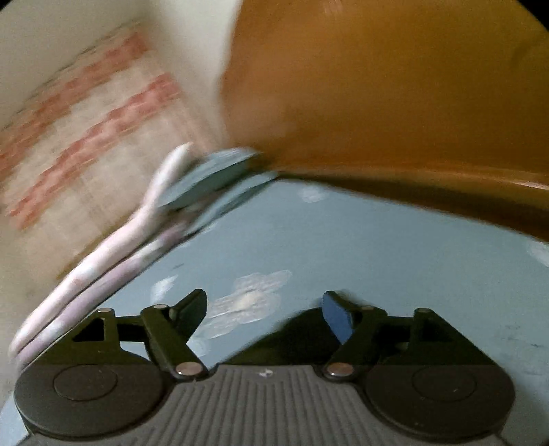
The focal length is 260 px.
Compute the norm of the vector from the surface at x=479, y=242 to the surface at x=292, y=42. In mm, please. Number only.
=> 487
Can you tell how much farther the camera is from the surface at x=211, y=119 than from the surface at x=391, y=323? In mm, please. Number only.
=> 2138
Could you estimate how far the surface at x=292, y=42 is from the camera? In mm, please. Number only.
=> 414
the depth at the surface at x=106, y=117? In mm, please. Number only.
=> 1924
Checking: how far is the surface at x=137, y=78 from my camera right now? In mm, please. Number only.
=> 1908
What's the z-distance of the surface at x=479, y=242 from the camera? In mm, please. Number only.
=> 214
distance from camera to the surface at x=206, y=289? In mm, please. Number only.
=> 524
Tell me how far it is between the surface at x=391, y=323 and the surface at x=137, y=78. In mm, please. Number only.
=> 2730
